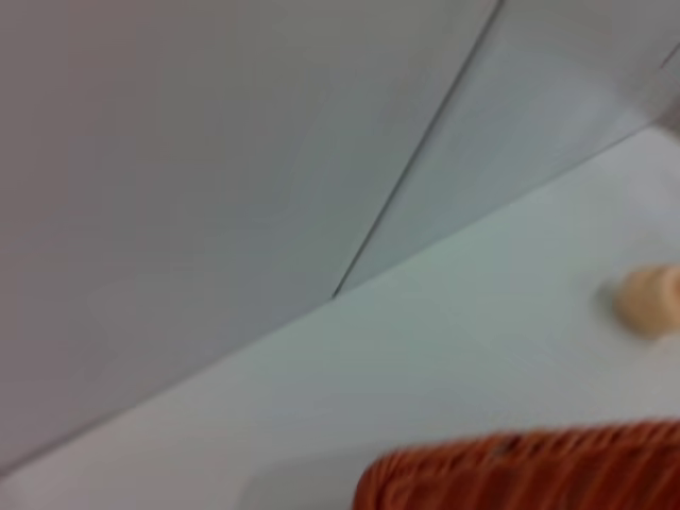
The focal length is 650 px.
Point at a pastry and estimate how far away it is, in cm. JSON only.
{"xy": [648, 301], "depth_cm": 51.7}
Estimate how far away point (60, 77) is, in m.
0.175
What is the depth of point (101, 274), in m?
0.250
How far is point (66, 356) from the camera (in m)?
0.278
